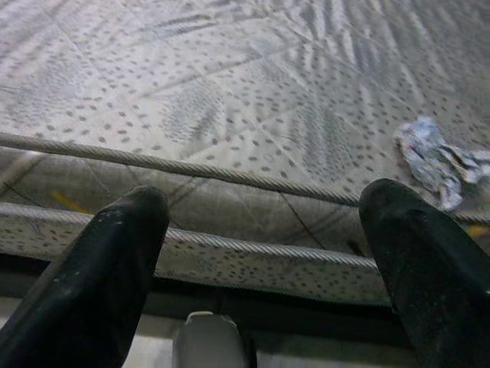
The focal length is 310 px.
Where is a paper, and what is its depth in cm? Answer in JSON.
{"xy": [437, 160], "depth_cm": 29.8}
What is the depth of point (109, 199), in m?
0.295
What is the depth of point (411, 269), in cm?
7.1
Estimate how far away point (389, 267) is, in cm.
8.1
